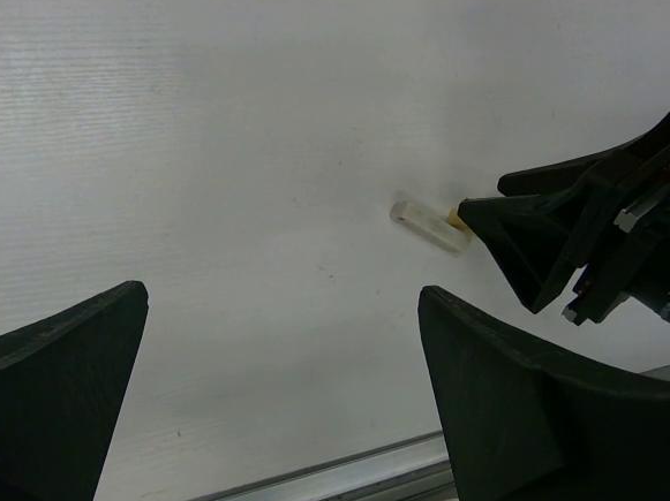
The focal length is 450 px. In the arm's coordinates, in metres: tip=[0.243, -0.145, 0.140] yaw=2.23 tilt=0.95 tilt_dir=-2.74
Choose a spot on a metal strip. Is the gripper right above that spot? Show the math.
Metal strip: pixel (422, 455)
Spot straight below the gripper: (217, 273)
Error right in the picture ≈ 0.147 m
Error up in the picture ≈ -0.133 m
Picture right, in the arm's axes = (cos(yaw), sin(yaw)) = (cos(2.23), sin(2.23)) = (-0.612, 0.790)
Picture up, in the arm's axes = (-sin(yaw), cos(yaw)) = (-0.790, -0.612)
Move = error right × picture right + error up × picture up = 0.147 × (-0.612, 0.790) + (-0.133) × (-0.790, -0.612) = (0.015, 0.198) m
Goal = tip + move = (0.243, -0.145) + (0.015, 0.198) = (0.258, 0.053) m
Length of the move = √(0.015² + 0.198²) = 0.199 m
Lined up (within 0.02 m)? 0.199 ≥ 0.02, so no
